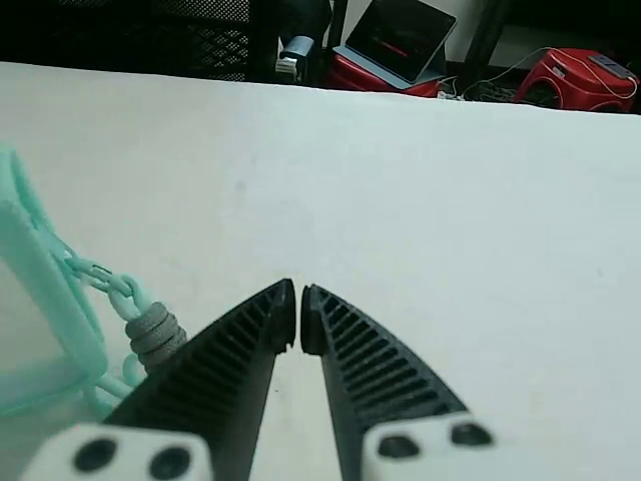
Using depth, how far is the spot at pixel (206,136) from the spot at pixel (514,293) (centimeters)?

26.7

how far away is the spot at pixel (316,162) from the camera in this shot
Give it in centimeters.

37.8

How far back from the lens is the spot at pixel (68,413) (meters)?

0.203

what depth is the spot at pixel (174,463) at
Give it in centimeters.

7.2

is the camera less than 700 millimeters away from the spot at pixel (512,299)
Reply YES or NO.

YES

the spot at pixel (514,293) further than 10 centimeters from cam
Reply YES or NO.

YES

